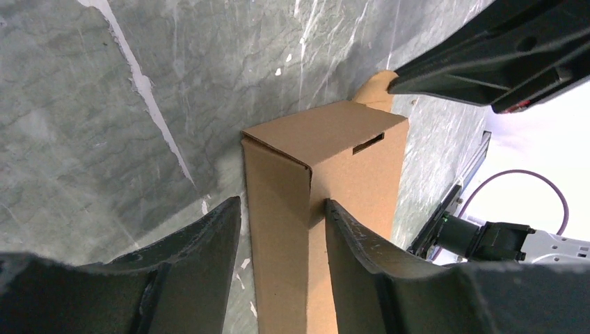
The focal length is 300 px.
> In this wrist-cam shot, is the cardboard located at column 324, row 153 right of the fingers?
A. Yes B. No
A
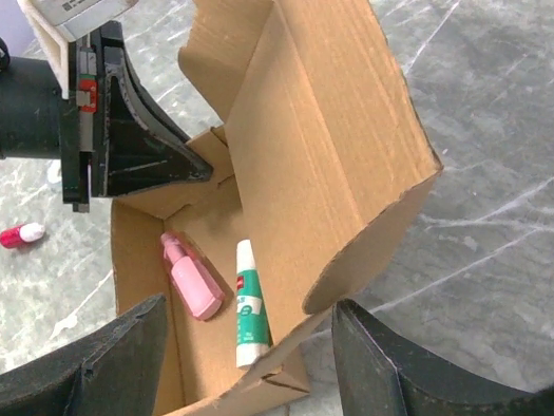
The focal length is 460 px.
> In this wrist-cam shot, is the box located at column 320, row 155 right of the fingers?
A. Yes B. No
A
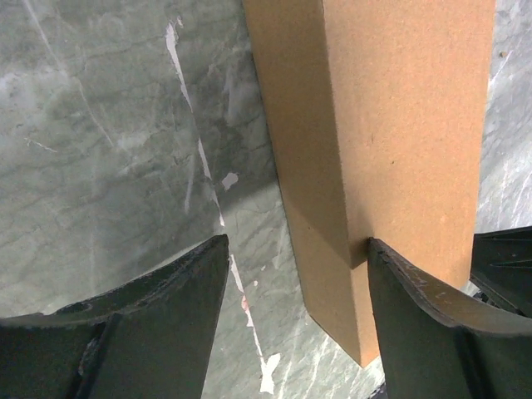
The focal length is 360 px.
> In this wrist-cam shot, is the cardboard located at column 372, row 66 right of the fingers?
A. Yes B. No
A
